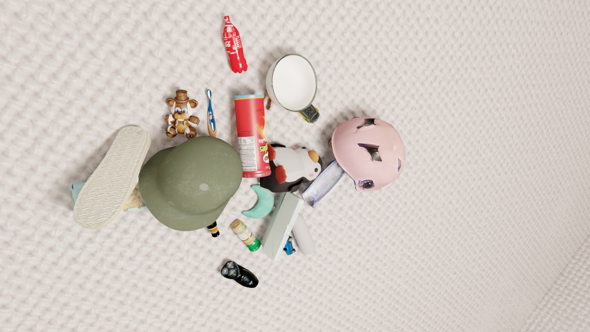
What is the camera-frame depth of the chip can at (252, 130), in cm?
112.4
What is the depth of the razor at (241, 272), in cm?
128.6
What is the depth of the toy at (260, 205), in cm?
125.8
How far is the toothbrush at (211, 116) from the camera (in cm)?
111.0
